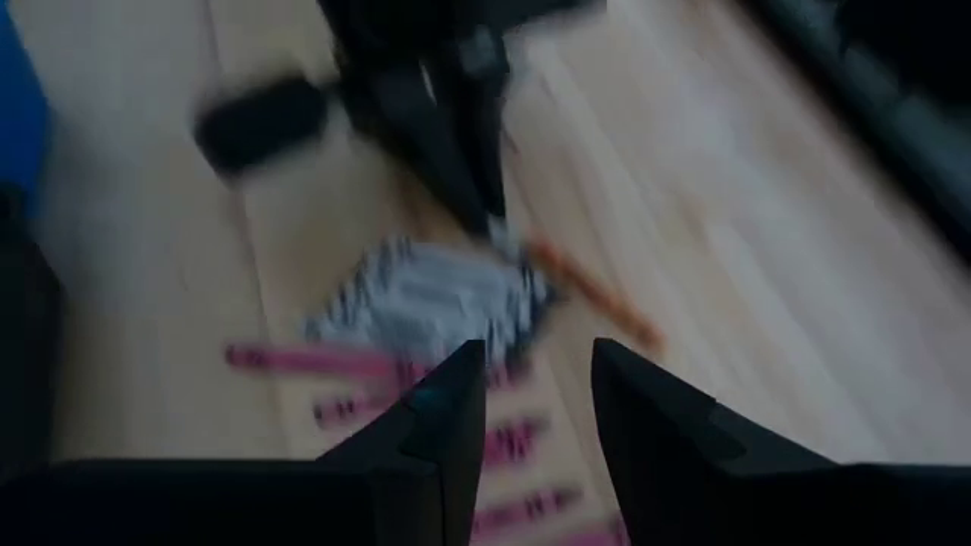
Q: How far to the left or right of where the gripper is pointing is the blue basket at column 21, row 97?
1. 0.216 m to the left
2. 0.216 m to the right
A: 1
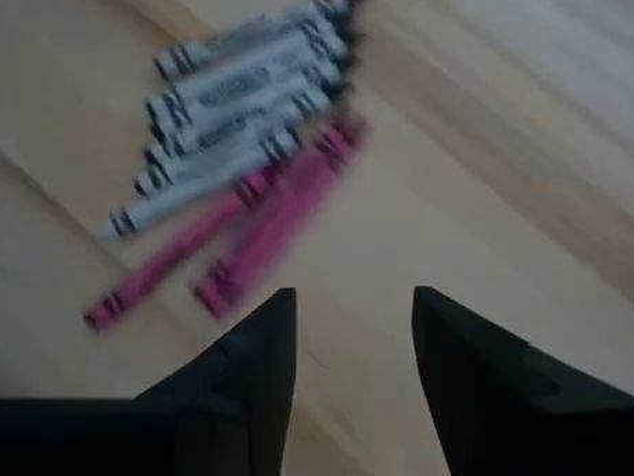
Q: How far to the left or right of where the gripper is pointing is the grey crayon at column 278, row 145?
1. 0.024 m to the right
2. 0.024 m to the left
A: 2
